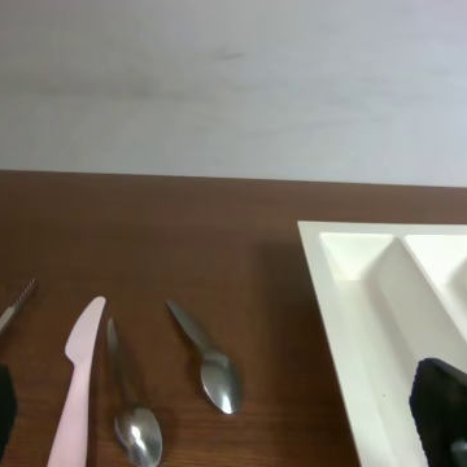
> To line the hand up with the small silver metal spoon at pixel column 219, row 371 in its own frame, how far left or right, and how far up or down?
Right by 2 millimeters, down by 139 millimeters
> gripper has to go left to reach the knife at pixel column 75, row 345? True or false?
True
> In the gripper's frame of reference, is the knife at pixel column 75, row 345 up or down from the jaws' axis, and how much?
Down by 152 millimeters
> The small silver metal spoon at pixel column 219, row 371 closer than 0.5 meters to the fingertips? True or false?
True
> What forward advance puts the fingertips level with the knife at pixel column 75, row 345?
~187 millimeters
